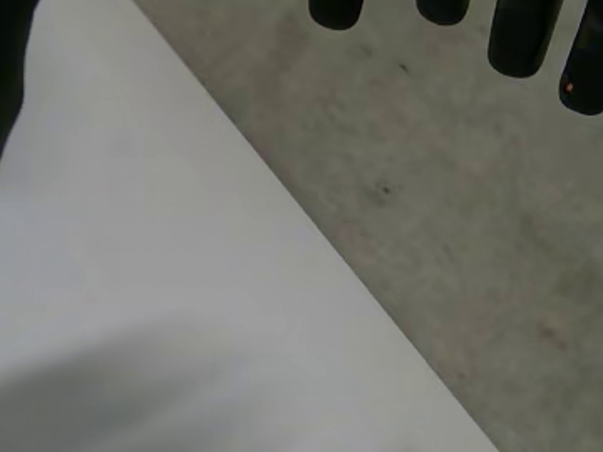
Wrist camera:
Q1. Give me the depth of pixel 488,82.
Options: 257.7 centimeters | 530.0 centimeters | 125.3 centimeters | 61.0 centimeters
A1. 61.0 centimeters

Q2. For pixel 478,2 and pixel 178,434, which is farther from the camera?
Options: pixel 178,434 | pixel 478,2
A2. pixel 478,2

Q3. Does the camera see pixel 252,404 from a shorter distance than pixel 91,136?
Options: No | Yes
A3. Yes

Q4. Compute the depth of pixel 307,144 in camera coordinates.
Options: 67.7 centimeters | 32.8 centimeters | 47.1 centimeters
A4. 67.7 centimeters

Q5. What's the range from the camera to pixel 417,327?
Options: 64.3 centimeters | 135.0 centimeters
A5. 64.3 centimeters

